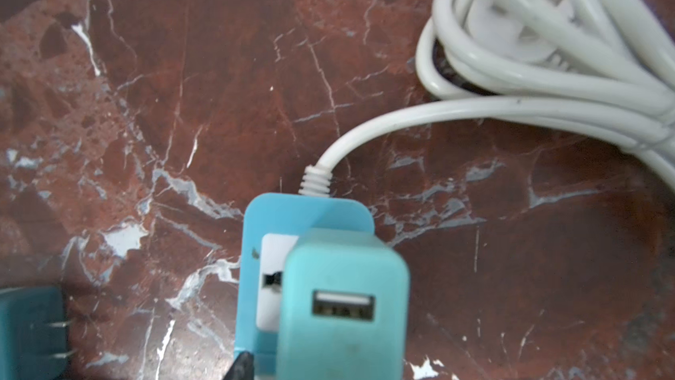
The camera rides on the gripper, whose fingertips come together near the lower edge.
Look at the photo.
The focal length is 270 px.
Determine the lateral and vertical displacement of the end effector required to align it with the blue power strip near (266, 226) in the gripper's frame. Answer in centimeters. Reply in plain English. To line the gripper up with the blue power strip near (266, 226) in its own frame, it should move 1.7 cm left and 3.8 cm up.
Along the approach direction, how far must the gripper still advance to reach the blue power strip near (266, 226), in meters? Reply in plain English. Moving straight along its axis, the tool tip reaches the level of the blue power strip near (266, 226) after 0.025 m.
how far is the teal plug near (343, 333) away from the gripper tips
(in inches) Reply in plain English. The straight-line distance between the gripper tips and the teal plug near (343, 333) is 2.0 in.
